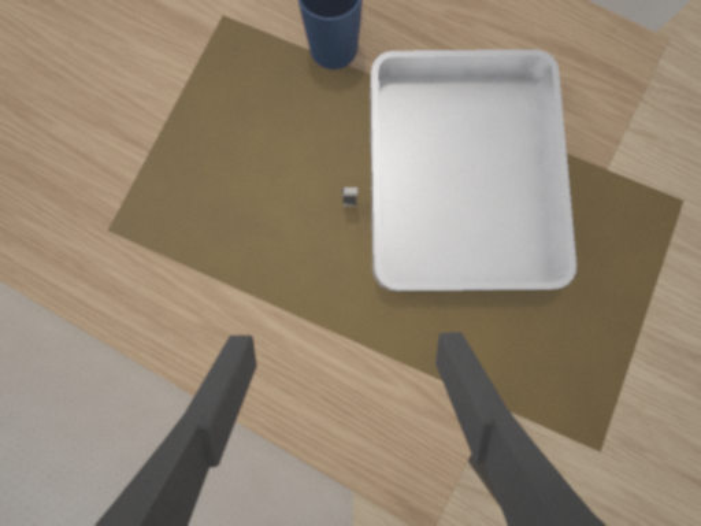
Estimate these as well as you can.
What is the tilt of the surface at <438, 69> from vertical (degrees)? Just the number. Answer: 2
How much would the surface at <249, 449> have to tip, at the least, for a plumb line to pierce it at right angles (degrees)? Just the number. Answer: 90
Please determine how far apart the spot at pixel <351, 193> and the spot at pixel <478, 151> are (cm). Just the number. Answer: 18.5
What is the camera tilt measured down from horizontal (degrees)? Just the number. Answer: 83
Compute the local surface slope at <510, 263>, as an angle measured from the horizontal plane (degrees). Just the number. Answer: 0
